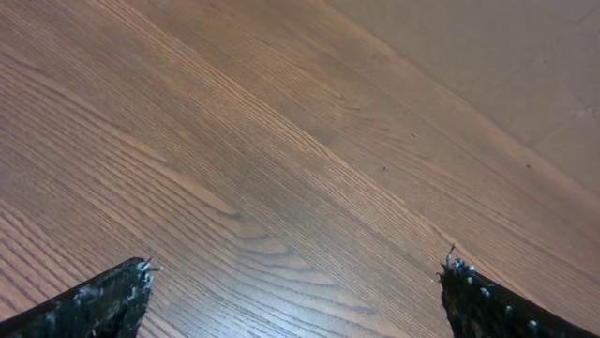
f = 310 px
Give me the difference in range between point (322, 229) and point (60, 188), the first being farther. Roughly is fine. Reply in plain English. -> The additional distance from the camera to point (322, 229), beyond point (60, 188), is 8 centimetres.
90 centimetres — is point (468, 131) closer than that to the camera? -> yes
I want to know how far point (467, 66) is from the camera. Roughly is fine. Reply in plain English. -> The estimated depth of point (467, 66) from the camera is 63 centimetres.
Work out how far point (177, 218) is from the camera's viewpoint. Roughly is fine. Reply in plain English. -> The photo places point (177, 218) at a depth of 30 centimetres.
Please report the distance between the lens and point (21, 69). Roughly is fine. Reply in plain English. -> In this image, the depth of point (21, 69) is roughly 32 centimetres.
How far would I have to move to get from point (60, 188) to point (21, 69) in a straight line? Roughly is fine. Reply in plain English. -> The distance of point (60, 188) from point (21, 69) is about 16 centimetres.
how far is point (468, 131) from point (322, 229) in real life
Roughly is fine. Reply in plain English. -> A straight line from point (322, 229) to point (468, 131) would be 42 centimetres long.
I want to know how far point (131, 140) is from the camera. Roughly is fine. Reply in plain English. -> The estimated depth of point (131, 140) from the camera is 33 centimetres.
